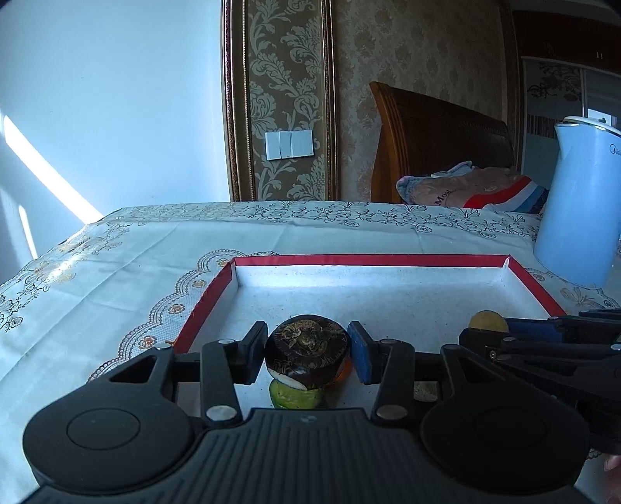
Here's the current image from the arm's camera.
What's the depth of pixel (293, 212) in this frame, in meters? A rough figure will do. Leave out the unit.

0.54

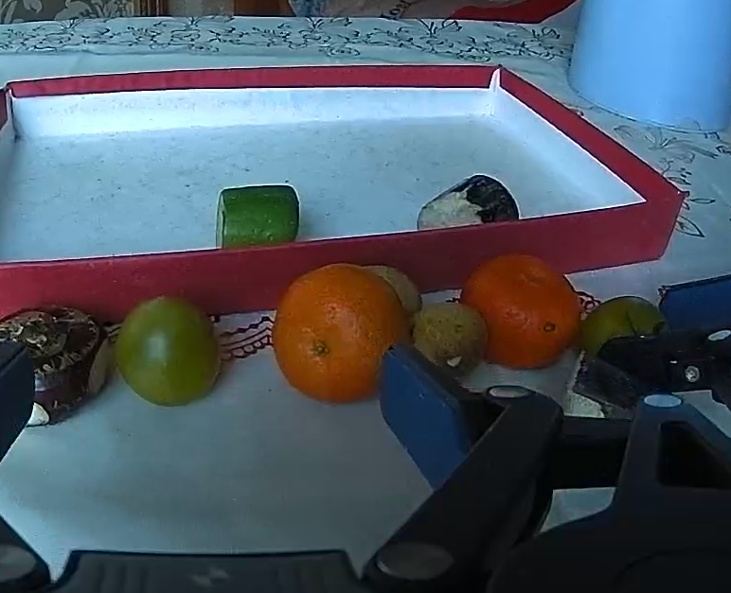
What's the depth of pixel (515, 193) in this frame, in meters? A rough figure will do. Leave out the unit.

0.37

